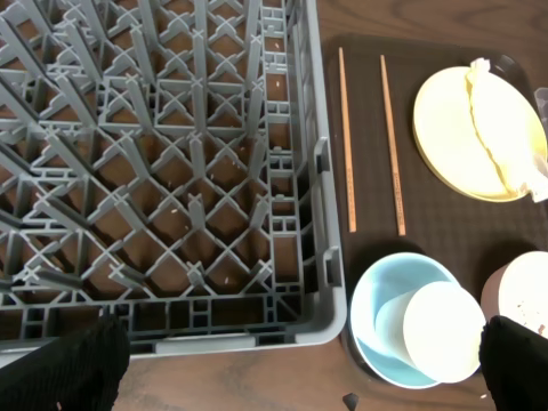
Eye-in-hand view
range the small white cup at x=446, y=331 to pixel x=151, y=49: 16.0 inches
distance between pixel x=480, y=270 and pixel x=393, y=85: 9.7 inches
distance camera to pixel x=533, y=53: 20.4 inches
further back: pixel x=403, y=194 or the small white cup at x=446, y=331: pixel x=403, y=194
